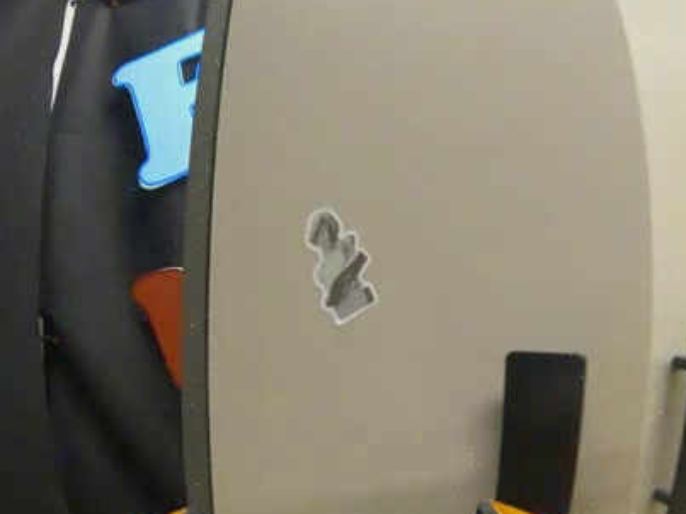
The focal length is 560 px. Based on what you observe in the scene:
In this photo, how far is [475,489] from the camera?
0.759 ft

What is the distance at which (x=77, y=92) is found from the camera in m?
0.98

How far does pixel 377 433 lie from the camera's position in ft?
0.84

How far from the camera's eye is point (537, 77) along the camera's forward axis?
232 mm

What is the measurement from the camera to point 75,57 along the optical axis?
3.218ft

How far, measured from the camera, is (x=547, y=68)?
22.9cm

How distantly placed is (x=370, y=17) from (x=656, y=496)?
1.072 feet

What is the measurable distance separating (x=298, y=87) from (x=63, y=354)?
87.9 cm

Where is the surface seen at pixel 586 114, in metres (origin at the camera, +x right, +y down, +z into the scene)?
(0.110, -0.073, 0.221)

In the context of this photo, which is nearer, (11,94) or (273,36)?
(273,36)

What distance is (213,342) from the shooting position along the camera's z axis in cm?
30.4

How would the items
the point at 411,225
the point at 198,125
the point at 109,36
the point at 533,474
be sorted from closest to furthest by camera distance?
the point at 533,474, the point at 411,225, the point at 198,125, the point at 109,36

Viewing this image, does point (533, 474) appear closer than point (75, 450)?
Yes

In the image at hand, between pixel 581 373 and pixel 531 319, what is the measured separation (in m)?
0.04

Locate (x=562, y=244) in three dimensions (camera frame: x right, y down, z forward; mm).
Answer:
(96, -7, 224)

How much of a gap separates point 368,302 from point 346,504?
0.404 feet

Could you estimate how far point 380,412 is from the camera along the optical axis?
0.26m

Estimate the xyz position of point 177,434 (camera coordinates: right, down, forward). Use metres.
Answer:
(-0.318, 0.387, 0.959)

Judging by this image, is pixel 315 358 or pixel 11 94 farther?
pixel 11 94

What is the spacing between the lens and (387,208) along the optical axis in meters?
0.27

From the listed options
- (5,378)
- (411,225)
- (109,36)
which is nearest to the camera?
(411,225)

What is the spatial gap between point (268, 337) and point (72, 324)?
811 millimetres

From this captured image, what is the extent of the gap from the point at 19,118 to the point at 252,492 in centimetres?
90.2
